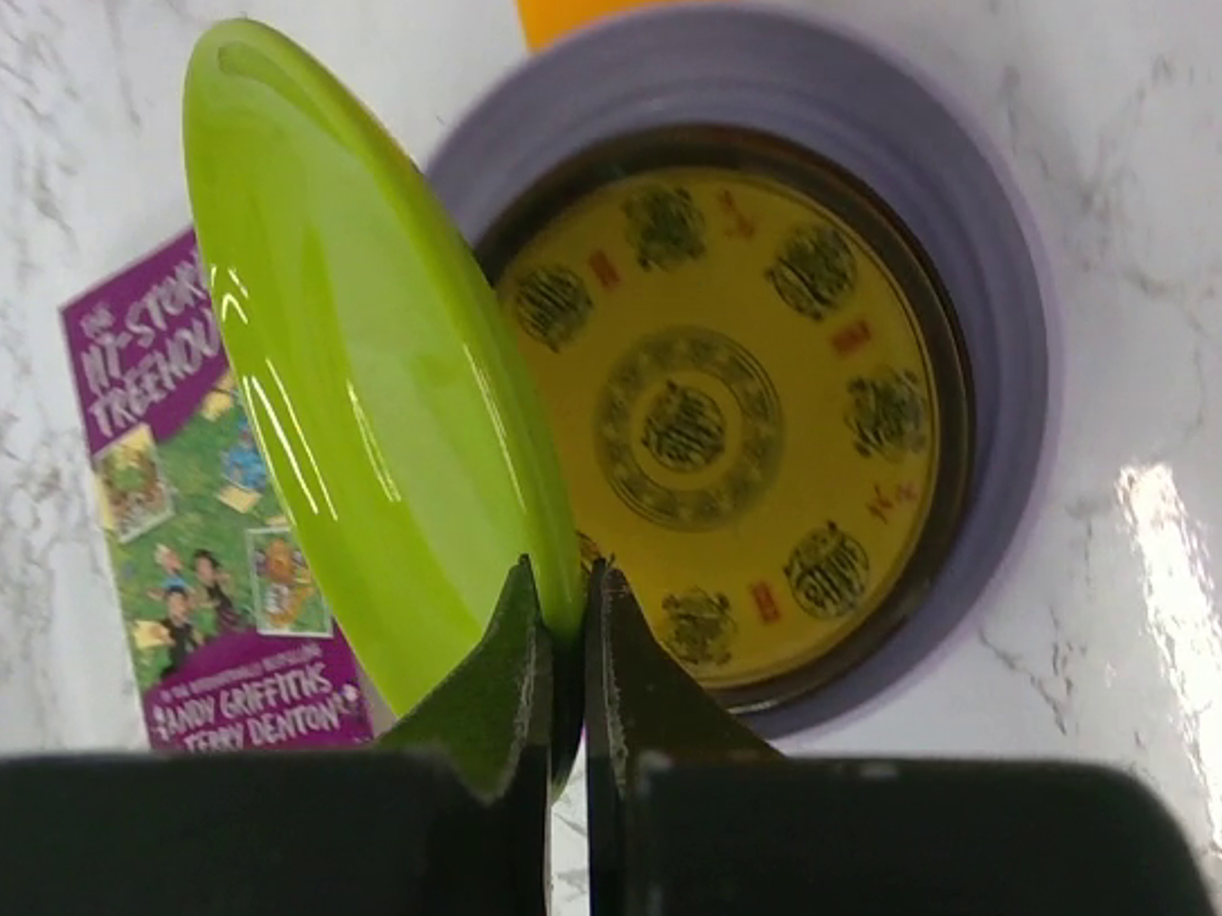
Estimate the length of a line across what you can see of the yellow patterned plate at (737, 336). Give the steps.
Physical size ~ 14.4 cm
Opposite edges: (662, 132), (848, 666)
Size in pixels = sqrt((848 - 662)**2 + (666 - 132)**2) = 565 px
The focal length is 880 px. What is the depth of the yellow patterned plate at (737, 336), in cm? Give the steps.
Depth = focal length * physical size / size in pixels = 880 * 14.4 / 565 = 22.4 cm
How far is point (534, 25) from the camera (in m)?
0.274
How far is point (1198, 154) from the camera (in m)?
0.196
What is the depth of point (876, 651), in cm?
21.1
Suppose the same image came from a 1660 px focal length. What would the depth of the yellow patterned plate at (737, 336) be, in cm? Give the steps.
Depth = focal length * physical size / size in pixels = 1660 * 14.4 / 565 = 42.3 cm
